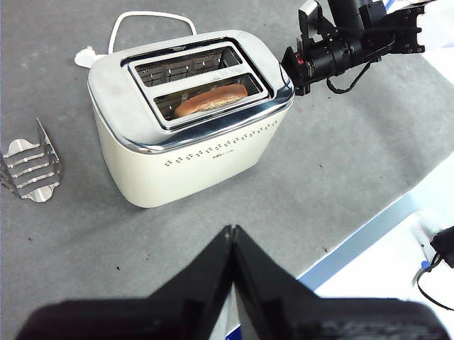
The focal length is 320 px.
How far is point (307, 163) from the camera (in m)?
0.604
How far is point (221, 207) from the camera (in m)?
0.519
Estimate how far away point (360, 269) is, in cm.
52.8
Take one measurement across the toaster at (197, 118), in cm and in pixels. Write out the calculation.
Actual size ≈ 21.8 cm
Edge pixels: (177, 38), (214, 184)
Size in pixels = √((214 − 177)² + (184 − 38)²) = 151 px
